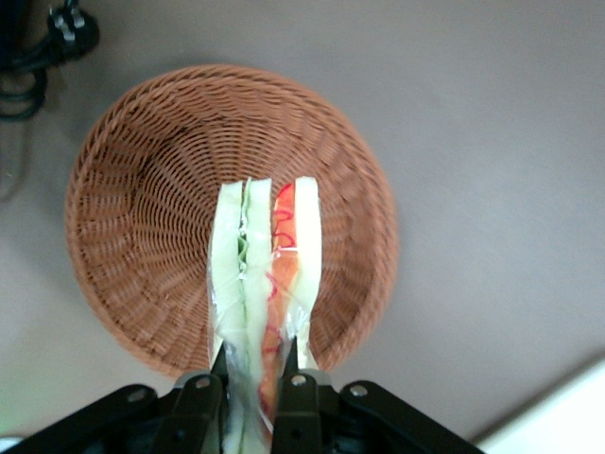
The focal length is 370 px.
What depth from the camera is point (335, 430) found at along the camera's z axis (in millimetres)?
106

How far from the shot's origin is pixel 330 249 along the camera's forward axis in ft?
1.153

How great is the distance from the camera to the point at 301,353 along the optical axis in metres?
0.151

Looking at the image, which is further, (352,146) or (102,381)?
(102,381)

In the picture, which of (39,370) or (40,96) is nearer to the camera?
(40,96)

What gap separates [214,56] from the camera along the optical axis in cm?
33.3

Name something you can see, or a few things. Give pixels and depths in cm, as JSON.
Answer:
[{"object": "basket", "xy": [141, 218], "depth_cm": 36.4}, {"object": "sandwich", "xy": [265, 275], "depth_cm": 15.9}]

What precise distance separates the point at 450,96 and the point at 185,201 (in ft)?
0.858

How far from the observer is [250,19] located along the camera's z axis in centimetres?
32.3

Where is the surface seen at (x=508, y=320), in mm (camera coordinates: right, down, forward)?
(202, 88, 363)

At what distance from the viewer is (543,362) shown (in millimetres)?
369

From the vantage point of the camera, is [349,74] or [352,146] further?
[349,74]

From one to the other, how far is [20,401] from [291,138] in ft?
1.519

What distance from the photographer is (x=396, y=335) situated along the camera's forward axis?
0.379 metres

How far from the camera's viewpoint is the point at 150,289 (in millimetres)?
378

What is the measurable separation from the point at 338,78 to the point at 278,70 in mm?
55

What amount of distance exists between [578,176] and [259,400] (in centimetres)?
33.9

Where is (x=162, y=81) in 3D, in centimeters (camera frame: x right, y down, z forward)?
(-11.4, -11.9, 29.0)
